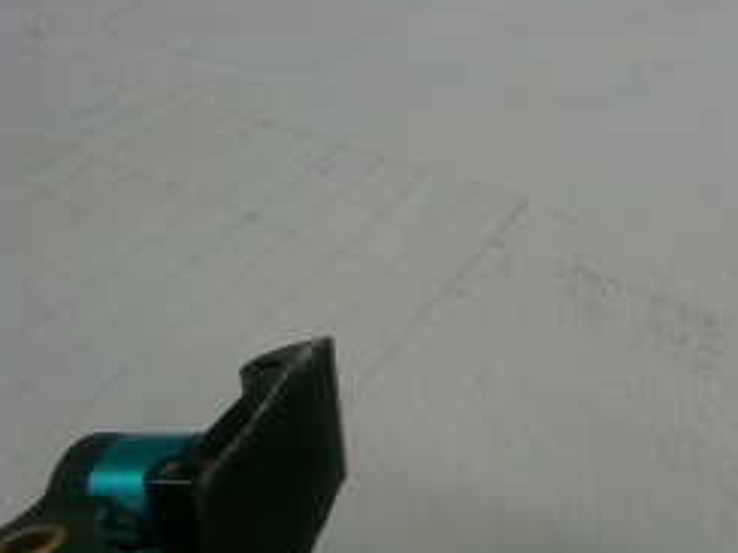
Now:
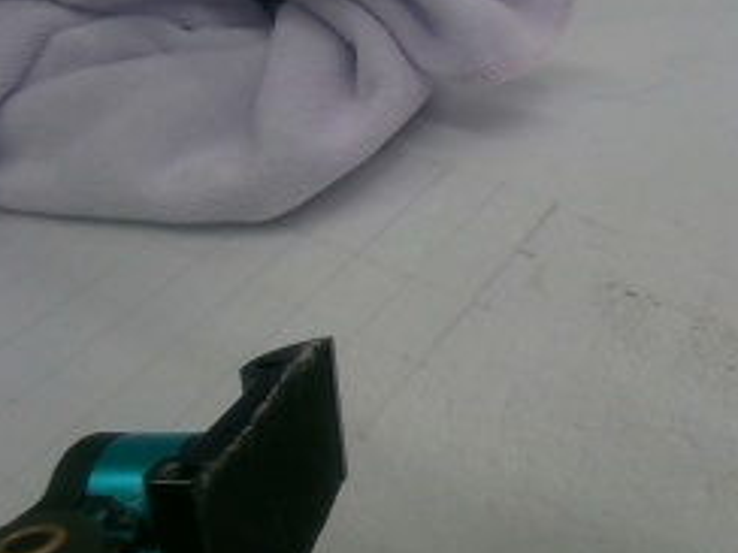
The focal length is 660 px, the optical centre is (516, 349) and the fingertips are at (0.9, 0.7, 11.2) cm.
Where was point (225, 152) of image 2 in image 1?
[215, 159]
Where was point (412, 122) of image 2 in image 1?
[392, 129]
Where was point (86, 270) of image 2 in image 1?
[89, 270]
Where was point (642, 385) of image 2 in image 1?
[602, 358]
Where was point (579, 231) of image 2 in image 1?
[547, 223]
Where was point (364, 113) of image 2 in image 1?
[345, 121]
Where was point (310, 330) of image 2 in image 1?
[297, 319]
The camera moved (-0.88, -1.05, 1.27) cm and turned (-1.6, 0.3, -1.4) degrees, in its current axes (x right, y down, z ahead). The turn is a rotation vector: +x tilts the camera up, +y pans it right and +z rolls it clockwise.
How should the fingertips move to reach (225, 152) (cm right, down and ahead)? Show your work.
Match in image 1: (215, 159)
Lens distortion: small
With the camera's turn undone = (215, 159) rotated by (1.6, -0.3, 1.4) degrees = (213, 131)
Shift in y = 131 - 152 = -21 px
Pixels from centre = 131 - 349 = -218 px
Depth = (focal length × move down - pixels from centre × move ahead) / shift = (660 × (-1.05) - (-218) × 1.27) / (-21) = (-693 - (-276.86)) / (-21) = -416.14 / (-21) = 19.8 cm
Right of the camera = (x - centre x) × depth / focal length = (225 - 516) × 19.8 / 660 = -8.7 cm
Down from the camera = (y - centre y) × depth / focal length = (152 - 349) × 19.8 / 660 = -5.9 cm
Offset = (right, down, depth) - fingertips = (-8.7, -5.9, 19.8) - (0.9, 0.7, 11.2) = (-9.6, -6.6, 8.6) cm
Between the fingers? no
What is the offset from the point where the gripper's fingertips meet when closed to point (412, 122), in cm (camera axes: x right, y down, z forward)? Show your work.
Match in image 1: (392, 129)
Lens distortion: small
With the camera's turn undone = (392, 129) rotated by (1.6, -0.3, 1.4) degrees = (393, 105)
Shift in x = 393 - 412 = -19 px
Pixels from centre = 393 - 516 = -123 px
Depth = (focal length × move right - pixels from centre × move ahead) / shift = (660 × (-0.88) - (-123) × 1.27) / (-19) = (-580.8 - (-156.21)) / (-19) = -424.59 / (-19) = 22.3 cm
Right of the camera = (x - centre x) × depth / focal length = (412 - 516) × 22.3 / 660 = -3.5 cm
Down from the camera = (y - centre y) × depth / focal length = (122 - 349) × 22.3 / 660 = -7.7 cm
Offset = (right, down, depth) - fingertips = (-3.5, -7.7, 22.3) - (0.9, 0.7, 11.2) = (-4.4, -8.4, 11.1) cm
Between the fingers? no
